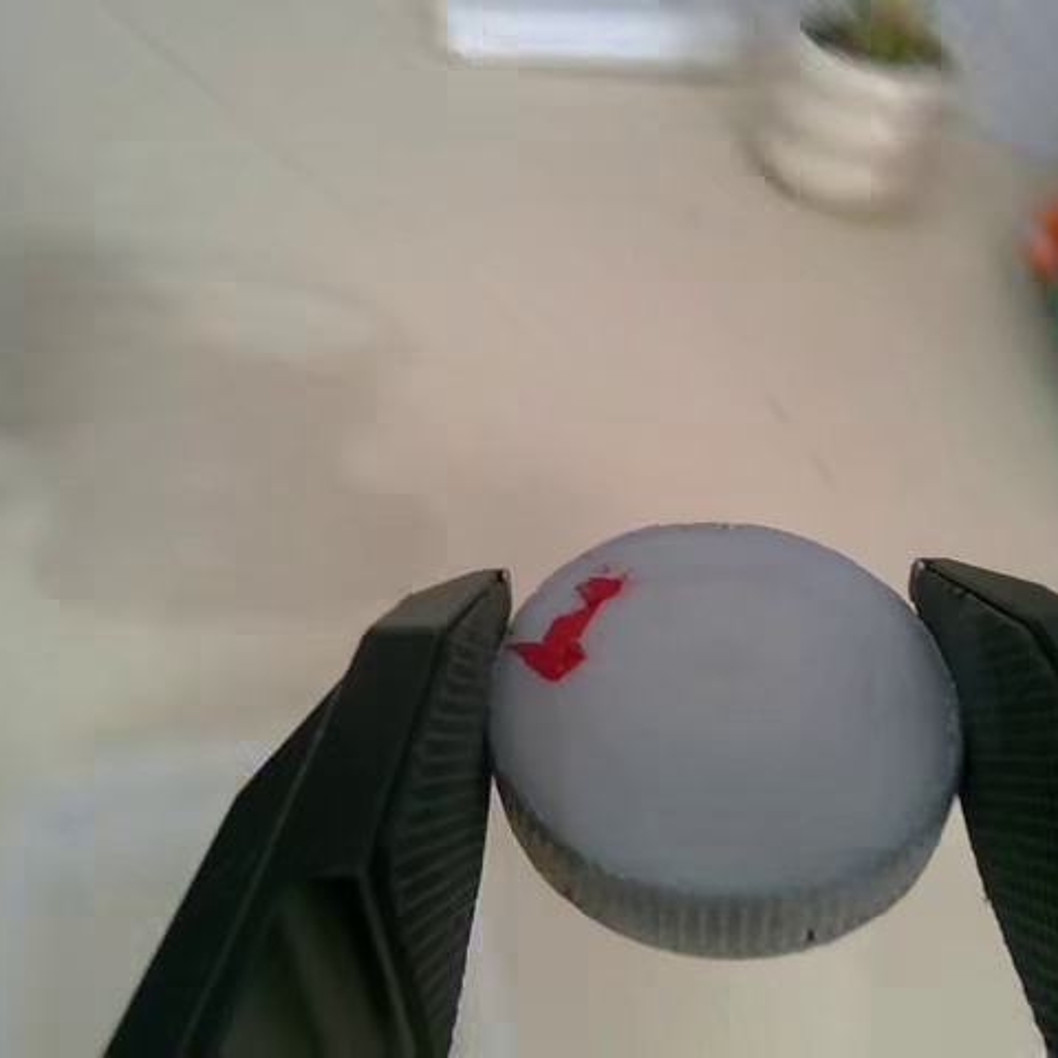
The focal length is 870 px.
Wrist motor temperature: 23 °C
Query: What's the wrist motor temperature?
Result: 23 °C
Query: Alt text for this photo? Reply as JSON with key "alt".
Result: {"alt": "Black gripper jaws holding a round grey lid with a red mark, above a blurry pale surface with a potted plant"}
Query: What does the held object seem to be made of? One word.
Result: Plastic
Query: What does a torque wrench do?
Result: It tightens a fastener to a set torque.
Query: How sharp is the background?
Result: Very blurry
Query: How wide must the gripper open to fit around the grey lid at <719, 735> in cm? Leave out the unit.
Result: 4.6
